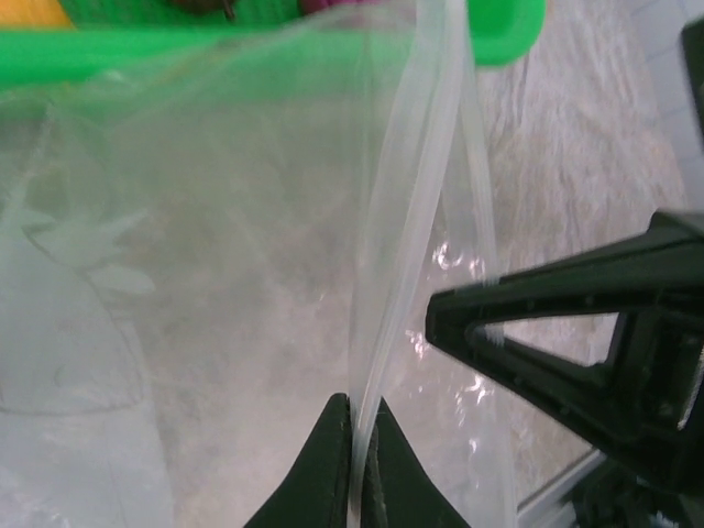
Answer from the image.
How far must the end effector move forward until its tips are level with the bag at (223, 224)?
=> Approximately 13.9 centimeters.
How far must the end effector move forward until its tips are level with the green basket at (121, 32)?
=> Approximately 7.1 centimeters.
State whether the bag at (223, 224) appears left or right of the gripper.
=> Left, that's it.
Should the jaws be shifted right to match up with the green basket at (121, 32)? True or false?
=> False
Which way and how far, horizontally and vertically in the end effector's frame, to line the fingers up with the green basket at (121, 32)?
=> Shift 6.8 centimeters to the left and 7.6 centimeters up.
